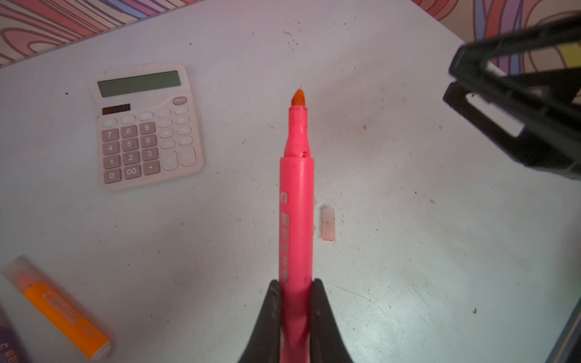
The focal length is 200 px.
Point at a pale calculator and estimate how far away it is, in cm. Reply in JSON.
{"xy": [148, 132], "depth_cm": 25.7}
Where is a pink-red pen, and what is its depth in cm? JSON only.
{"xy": [297, 163], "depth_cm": 8.0}
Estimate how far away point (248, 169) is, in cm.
27.3
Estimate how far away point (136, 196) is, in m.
0.249
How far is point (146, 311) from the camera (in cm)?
20.7
